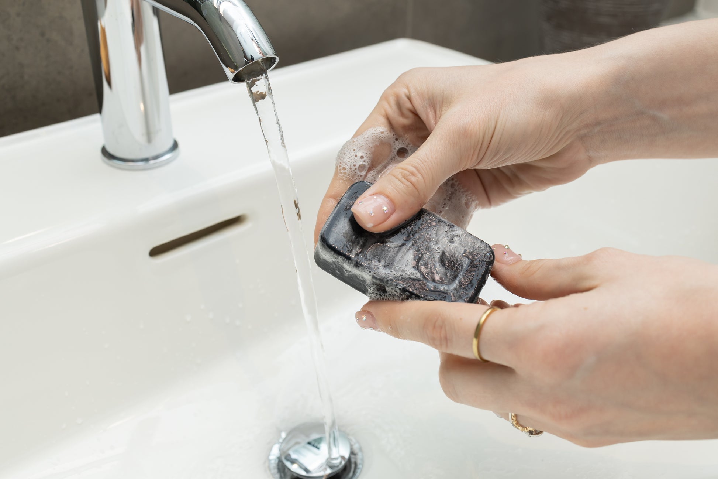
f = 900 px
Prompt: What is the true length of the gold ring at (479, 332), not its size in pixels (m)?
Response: 0.018 m.

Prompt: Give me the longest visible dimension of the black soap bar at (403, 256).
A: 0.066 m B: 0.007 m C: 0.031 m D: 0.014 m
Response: A

